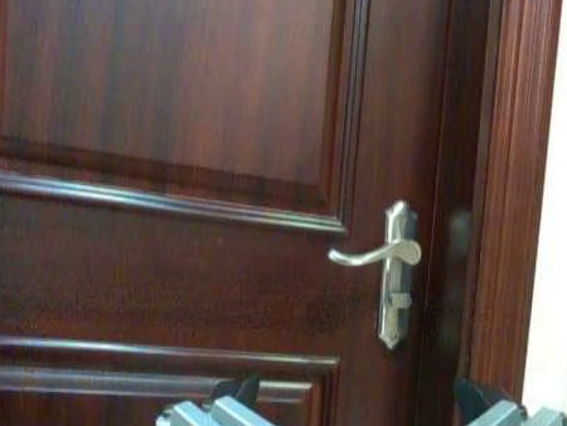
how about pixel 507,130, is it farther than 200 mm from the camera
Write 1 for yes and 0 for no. 1
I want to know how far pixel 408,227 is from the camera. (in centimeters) approx. 54.4 cm
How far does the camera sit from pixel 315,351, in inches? approx. 21.1 in
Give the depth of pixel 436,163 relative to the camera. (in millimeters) approx. 550 mm
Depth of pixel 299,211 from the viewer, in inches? approx. 21.1 in
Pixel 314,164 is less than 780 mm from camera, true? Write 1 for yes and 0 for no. 1
